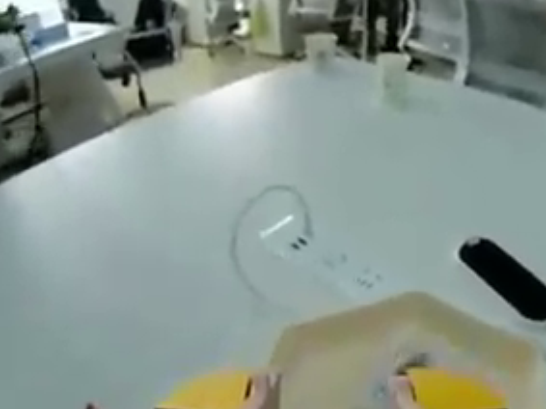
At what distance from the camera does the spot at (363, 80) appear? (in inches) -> Looks like 33.0 inches.
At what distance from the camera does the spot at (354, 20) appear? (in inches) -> Looks like 139.4 inches.
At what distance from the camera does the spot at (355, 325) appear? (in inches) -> Looks like 12.0 inches.
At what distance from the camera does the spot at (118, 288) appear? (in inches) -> Looks like 15.4 inches.
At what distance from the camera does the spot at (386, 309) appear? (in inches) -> Looks like 12.1 inches.
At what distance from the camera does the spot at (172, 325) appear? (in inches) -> Looks like 13.7 inches.
